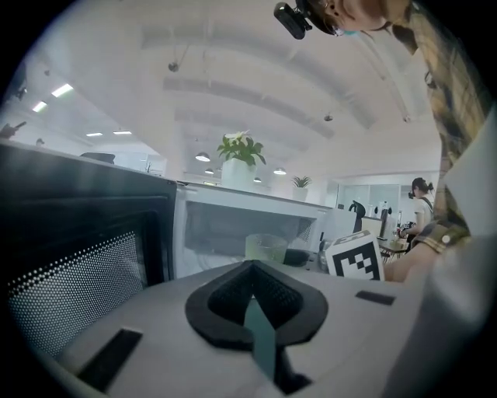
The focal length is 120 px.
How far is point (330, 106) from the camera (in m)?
2.15
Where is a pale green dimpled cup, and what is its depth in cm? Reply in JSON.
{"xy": [261, 246], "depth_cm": 17.7}
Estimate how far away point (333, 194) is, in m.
4.32
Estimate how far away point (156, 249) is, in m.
0.13
